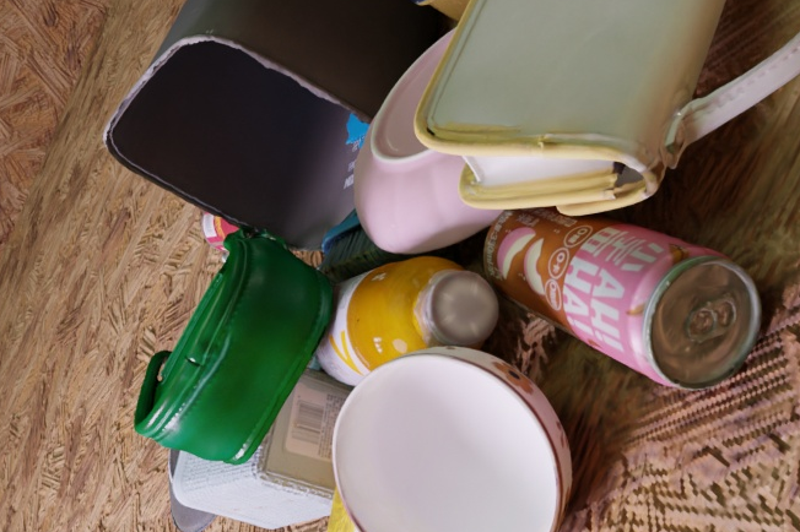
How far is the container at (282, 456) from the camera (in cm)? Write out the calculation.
Edge pixels: (168, 458), (331, 458)
True size ≈ 10.6 cm
Size in the image = 331 - 168 = 163 px
Focal length ≈ 1130 px
Depth = focal length * true size / size in the image = 1130 * 10.6 / 163 = 73.5 cm
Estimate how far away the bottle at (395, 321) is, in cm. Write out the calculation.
Edge pixels: (314, 356), (497, 297)
True size ≈ 10.7 cm
Size in the image = sqrt((497 - 314)^2 + (356 - 297)^2) = 192 px
Depth = focal length * true size / size in the image = 1130 * 10.7 / 192 = 63.0 cm
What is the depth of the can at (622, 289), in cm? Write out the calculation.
Edge pixels: (495, 222), (752, 348)
True size ≈ 12.8 cm
Size in the image = sqrt((752 - 495)^2 + (348 - 222)^2) = 286 px
Depth = focal length * true size / size in the image = 1130 * 12.8 / 286 = 50.6 cm
